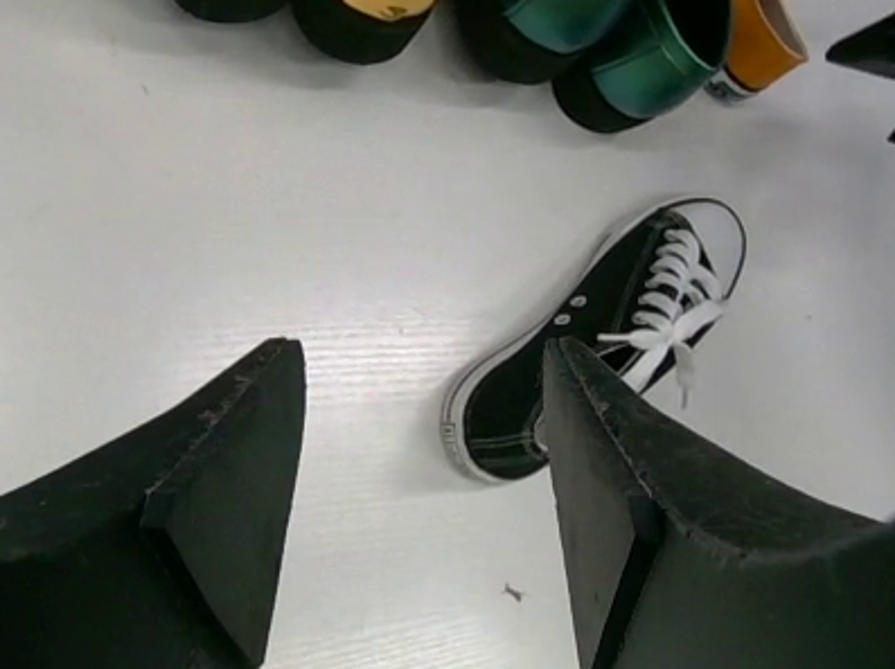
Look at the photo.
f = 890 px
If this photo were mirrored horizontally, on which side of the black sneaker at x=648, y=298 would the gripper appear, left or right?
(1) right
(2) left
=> 1
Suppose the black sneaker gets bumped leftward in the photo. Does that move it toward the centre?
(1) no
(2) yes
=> 2
